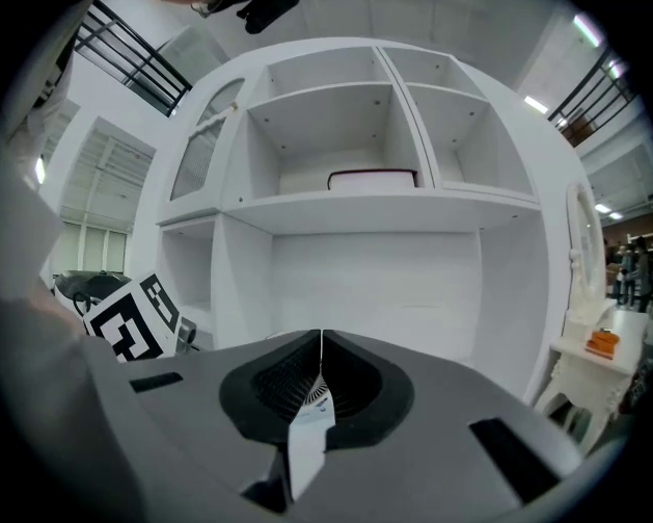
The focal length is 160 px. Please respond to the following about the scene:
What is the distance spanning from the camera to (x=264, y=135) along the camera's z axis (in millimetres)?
399

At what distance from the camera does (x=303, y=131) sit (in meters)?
0.408

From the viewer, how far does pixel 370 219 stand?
34.9cm

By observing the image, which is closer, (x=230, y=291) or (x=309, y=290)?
(x=230, y=291)

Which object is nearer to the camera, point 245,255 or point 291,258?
point 245,255

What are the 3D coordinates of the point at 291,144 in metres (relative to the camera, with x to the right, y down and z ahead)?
(-0.123, -0.409, 0.461)

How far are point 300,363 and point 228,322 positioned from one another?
1.048ft

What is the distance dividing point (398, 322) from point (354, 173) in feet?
1.393

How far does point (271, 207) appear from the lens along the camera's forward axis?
27.5 centimetres

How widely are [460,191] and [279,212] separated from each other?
1.096ft

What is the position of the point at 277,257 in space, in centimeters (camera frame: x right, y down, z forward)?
(-16.8, -1.4, 52.6)

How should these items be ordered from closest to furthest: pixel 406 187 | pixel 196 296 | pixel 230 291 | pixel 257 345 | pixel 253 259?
pixel 257 345, pixel 406 187, pixel 230 291, pixel 253 259, pixel 196 296

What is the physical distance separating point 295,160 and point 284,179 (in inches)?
3.40

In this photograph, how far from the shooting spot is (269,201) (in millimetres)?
260

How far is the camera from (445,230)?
40.5 cm

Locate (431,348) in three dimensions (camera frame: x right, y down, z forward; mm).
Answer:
(326, 274, 402)

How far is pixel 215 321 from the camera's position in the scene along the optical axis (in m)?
0.275

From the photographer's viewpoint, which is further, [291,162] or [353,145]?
[291,162]

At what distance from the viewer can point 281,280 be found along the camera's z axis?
0.517 metres

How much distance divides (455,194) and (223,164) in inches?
18.10

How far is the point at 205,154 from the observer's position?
1.004ft

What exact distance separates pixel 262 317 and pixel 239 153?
463 mm

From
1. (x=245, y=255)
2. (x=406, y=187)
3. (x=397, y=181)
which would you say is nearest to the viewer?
(x=406, y=187)
